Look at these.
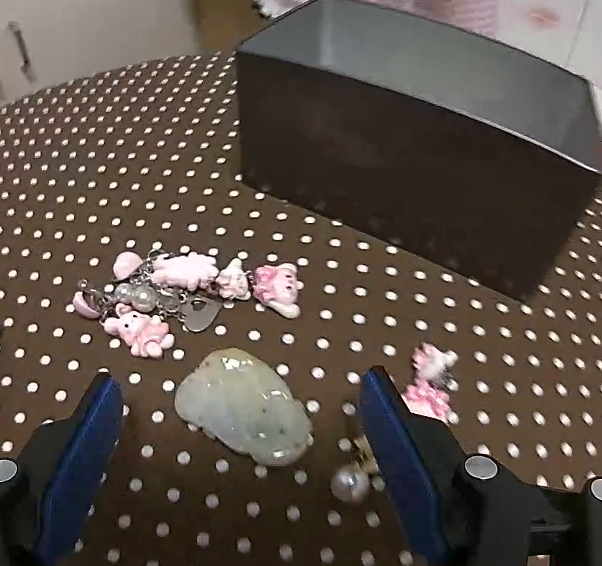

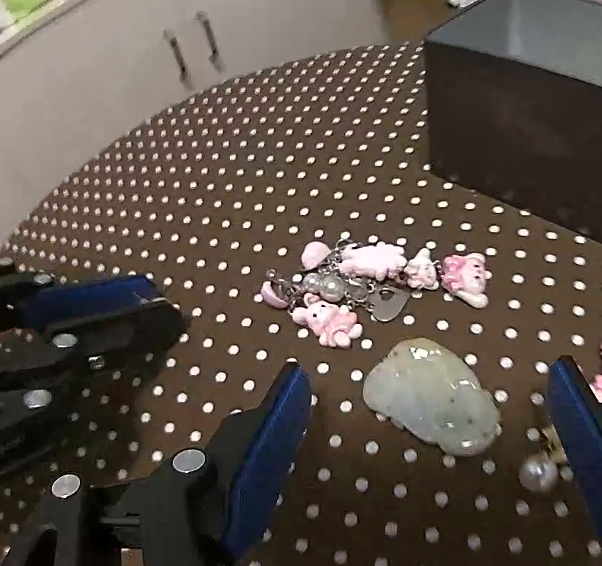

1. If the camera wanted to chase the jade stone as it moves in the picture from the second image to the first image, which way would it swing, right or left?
Left.
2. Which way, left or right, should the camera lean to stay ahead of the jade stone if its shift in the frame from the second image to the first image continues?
Left.
